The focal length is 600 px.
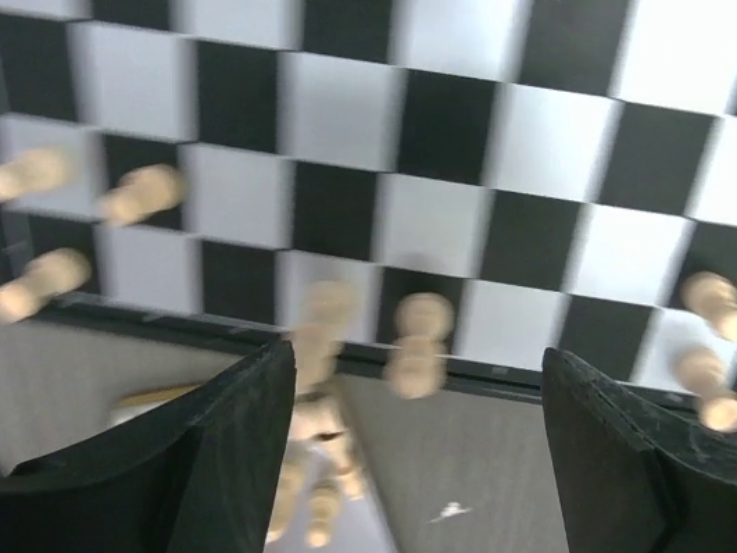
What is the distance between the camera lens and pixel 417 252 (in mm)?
221

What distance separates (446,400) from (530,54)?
0.507ft

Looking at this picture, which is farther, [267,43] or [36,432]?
[36,432]

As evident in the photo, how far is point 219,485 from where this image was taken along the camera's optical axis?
0.324 ft

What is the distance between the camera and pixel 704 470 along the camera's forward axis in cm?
6.6

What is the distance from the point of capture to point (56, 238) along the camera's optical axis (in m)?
0.246

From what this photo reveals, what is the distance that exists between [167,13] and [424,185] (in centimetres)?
10.0

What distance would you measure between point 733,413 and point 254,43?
0.203m

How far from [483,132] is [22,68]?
160mm

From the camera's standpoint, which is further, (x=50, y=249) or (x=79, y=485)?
(x=50, y=249)

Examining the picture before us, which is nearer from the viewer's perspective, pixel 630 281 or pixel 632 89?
pixel 632 89

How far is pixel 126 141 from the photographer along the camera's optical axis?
0.223m

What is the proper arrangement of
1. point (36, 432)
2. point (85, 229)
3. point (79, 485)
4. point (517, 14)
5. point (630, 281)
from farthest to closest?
point (36, 432)
point (85, 229)
point (630, 281)
point (517, 14)
point (79, 485)

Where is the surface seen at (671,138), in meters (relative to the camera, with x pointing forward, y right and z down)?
(0.189, 0.100, -0.046)

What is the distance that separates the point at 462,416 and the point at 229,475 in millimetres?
187

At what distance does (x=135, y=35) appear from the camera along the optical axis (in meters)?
0.206

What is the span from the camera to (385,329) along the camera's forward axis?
238 millimetres

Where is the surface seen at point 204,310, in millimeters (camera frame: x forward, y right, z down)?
(249, -65, 14)

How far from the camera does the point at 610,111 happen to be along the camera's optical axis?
0.619 feet

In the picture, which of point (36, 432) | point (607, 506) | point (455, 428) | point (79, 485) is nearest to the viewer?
point (79, 485)

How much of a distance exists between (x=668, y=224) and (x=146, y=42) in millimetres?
188

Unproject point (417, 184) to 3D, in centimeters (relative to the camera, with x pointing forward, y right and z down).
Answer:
(21.0, 1.7, -3.2)

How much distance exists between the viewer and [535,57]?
0.186m
